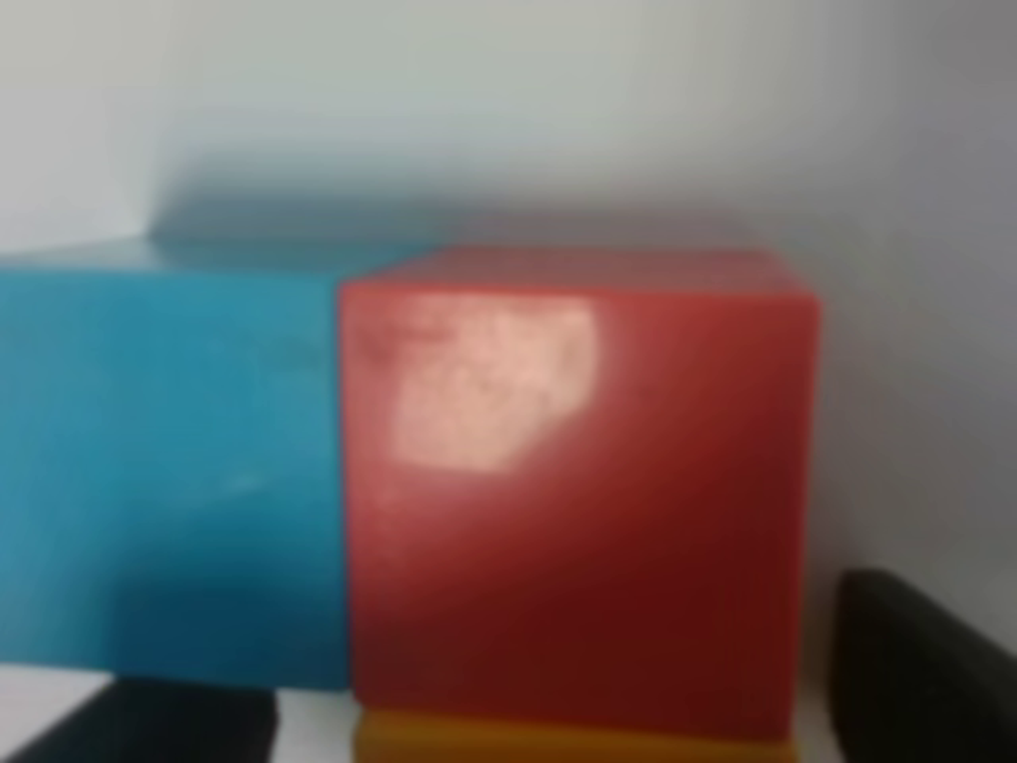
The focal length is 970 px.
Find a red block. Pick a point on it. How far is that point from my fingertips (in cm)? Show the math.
Where the fingertips would meet: at (531, 624), depth ≈ 12.0 cm
Red block: at (577, 425), depth ≈ 8.6 cm
Ahead = object depth - fingertip depth = 8.6 - 12.0 = -3.4 cm
Right of the fingertips ≈ 0.3 cm
Down from the fingertips ≈ -2.6 cm
Distance = sqrt(ahead^2 + right^2 + down^2) = sqrt((-3.4)^2 + 0.3^2 + (-2.6)^2) = 4.3 cm
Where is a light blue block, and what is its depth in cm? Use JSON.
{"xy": [170, 525], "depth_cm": 9.3}
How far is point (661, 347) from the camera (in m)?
0.084
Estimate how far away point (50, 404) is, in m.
0.093
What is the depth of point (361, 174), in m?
0.131
